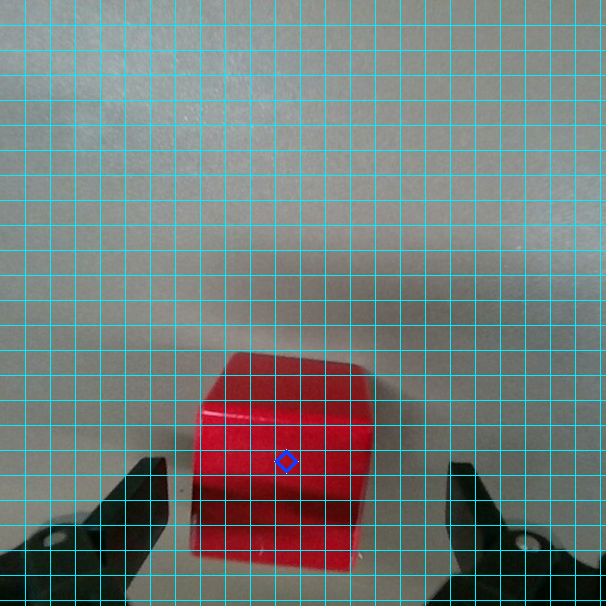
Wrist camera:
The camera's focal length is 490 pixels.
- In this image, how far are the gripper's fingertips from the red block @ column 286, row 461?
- I'd put it at 41 millimeters.
